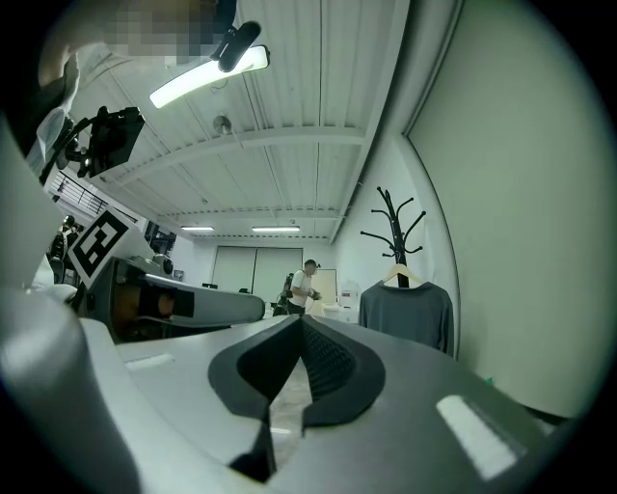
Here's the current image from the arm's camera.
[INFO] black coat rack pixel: x=395, y=227
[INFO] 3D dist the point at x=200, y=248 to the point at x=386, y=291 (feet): 21.4
